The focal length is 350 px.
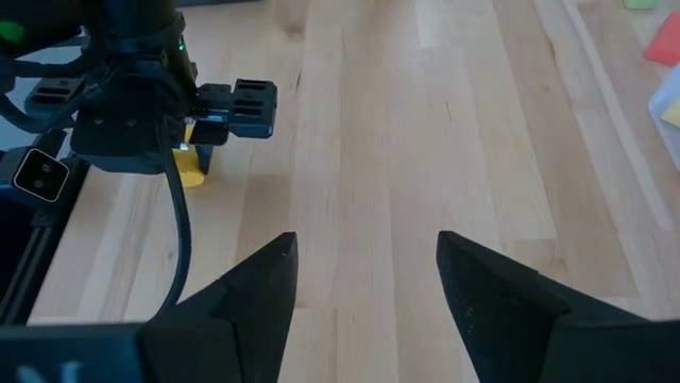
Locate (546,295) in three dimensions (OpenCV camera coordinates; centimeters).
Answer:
(3.9, 2.0, 6.4)

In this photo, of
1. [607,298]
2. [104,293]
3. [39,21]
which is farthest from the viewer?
[104,293]

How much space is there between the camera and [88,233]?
13.59 inches

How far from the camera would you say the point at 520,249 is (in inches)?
11.40

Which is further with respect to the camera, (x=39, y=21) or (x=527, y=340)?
(x=39, y=21)

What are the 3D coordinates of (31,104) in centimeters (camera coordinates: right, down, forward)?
(-20.5, -5.7, 22.4)

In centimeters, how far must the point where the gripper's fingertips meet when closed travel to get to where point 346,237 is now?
20.3

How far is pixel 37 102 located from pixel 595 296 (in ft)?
1.41

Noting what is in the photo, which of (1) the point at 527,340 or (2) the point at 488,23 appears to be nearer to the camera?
(1) the point at 527,340

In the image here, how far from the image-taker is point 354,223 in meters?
0.32

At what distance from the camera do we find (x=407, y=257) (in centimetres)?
29.7

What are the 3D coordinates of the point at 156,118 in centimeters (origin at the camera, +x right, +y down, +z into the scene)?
(-11.6, -4.5, 21.3)

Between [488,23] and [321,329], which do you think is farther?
[488,23]

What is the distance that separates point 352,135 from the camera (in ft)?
1.19

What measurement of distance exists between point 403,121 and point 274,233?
176mm

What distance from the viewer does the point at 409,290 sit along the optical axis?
28.4 centimetres

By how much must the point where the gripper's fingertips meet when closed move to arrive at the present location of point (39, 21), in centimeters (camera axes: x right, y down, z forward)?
(-15.3, -9.8, 5.1)

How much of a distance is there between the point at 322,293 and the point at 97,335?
267mm

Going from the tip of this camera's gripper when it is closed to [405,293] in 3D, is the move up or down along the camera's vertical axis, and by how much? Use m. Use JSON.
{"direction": "down", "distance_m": 0.066}

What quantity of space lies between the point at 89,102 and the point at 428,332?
0.29 m

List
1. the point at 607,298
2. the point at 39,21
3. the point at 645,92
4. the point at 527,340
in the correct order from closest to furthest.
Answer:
the point at 527,340 < the point at 39,21 < the point at 607,298 < the point at 645,92

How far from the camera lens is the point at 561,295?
0.211 ft

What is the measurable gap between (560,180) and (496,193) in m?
0.06

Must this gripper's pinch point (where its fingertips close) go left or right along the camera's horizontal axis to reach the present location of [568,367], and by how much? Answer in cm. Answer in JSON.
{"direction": "right", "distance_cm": 2.6}

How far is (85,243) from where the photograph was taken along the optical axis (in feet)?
1.12

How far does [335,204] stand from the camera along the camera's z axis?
12.88 inches
